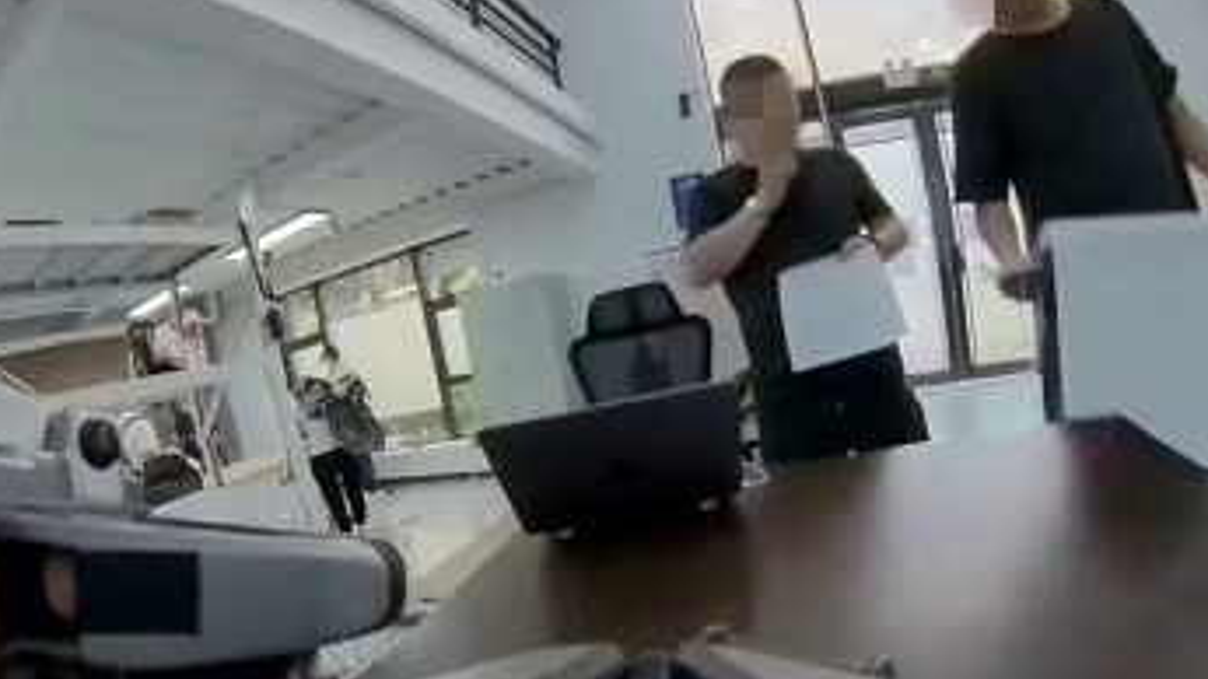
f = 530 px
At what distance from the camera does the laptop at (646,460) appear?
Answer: Approximately 61.7 centimeters.
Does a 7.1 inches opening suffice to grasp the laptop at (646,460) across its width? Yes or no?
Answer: no
